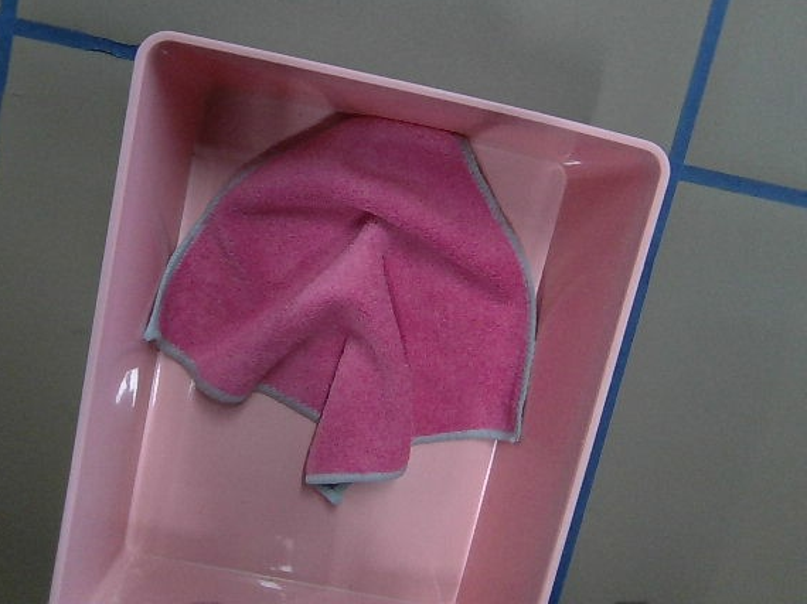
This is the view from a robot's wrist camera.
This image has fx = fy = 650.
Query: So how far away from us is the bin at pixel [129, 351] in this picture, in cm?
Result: ~35.1 cm
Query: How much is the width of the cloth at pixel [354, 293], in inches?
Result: ~8.5 in
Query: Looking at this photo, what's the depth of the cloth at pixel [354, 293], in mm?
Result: ~370 mm
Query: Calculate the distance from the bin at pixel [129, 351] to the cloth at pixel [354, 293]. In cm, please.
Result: ~12.6 cm
